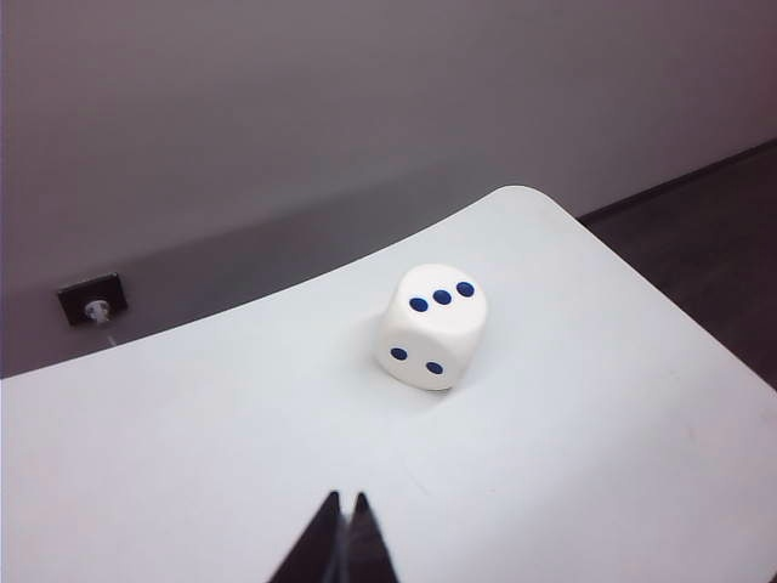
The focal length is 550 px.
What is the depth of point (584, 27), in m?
1.085
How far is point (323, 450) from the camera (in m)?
0.441
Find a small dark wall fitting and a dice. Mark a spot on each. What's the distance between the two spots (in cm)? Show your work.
Small dark wall fitting: pixel (91, 295), depth ≈ 85.6 cm
Dice: pixel (434, 326), depth ≈ 43.8 cm
Gap across the image ≈ 50.3 cm
Depth gap = 85.6 - 43.8 = 41.8 cm
Straight-line distance = sqrt(gap across the image^2 + depth gap^2) = sqrt(50.3^2 + 41.8^2) = 65.4 cm
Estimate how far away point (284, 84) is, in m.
0.793
